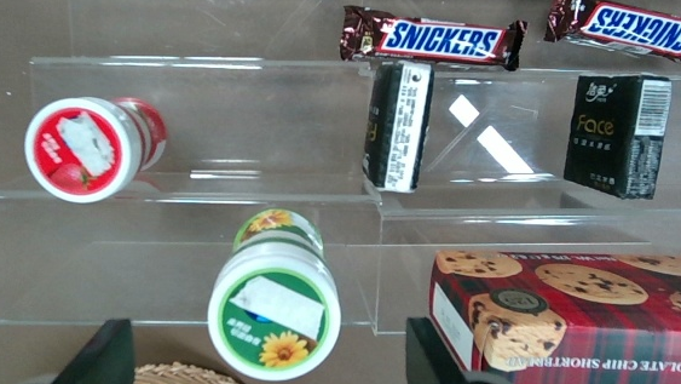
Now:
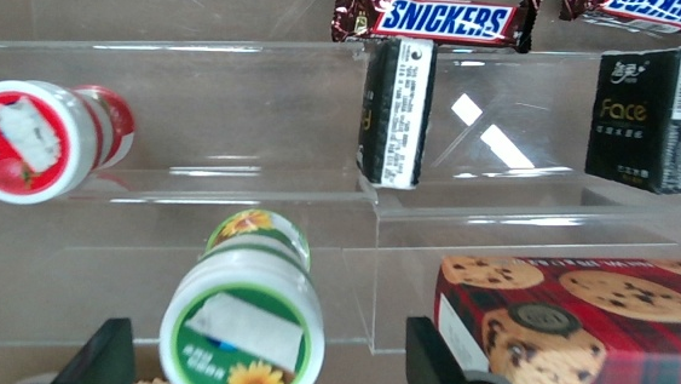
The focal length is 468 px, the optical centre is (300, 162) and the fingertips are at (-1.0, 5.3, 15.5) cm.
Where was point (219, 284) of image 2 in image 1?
[257, 268]
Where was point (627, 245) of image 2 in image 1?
[596, 242]
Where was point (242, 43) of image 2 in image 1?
[262, 61]
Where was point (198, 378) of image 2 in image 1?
[239, 345]
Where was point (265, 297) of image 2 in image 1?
[294, 279]
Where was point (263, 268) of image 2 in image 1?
[291, 256]
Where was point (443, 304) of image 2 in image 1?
[437, 291]
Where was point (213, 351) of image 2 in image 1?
[251, 323]
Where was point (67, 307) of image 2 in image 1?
[111, 292]
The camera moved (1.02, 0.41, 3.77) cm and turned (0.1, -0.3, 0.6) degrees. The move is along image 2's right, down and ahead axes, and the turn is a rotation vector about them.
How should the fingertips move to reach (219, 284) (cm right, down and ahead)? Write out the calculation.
Same point in image 1: (257, 268)
Lens distortion: small
Corrected for the turn = (257, 268) rotated by (-0.1, 0.3, -0.6) degrees = (261, 269)
Parallax in x = 261 - 219 = 42 px
Pixels from centre = 261 - 300 = -39 px
Depth = (focal length × move right - pixels from centre × move ahead) / parallax = (468 × 1.02 - (-39) × 3.77) / 42 = (477.36 - (-147.03)) / 42 = 624.39 / 42 = 14.9 cm
Right of the camera = (x - centre x) × depth / focal length = (219 - 300) × 14.9 / 468 = -2.6 cm
Down from the camera = (y - centre y) × depth / focal length = (284 - 162) × 14.9 / 468 = 3.9 cm
Offset = (right, down, depth) - fingertips = (-2.6, 3.9, 14.9) - (-1.0, 5.3, 15.5) = (-1.6, -1.4, -0.6) cm
Between the fingers? maybe
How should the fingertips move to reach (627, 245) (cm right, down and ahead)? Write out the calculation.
Same point in image 1: (596, 242)
Lens distortion: small
Corrected for the turn = (596, 242) rotated by (-0.1, 0.3, -0.6) degrees = (600, 240)
Parallax in x = 600 - 627 = -27 px
Pixels from centre = 600 - 300 = 300 px
Depth = (focal length × move right - pixels from centre × move ahead) / parallax = (468 × 1.02 - 300 × 3.77) / (-27) = (477.36 - 1131) / (-27) = -653.64 / (-27) = 24.2 cm
Right of the camera ≈ 17.1 cm
Down from the camera ≈ 4.3 cm
Offset = (right, down, depth) - fingertips = (17.1, 4.3, 24.2) - (-1.0, 5.3, 15.5) = (18.1, -1.0, 8.7) cm
Between the fingers? no
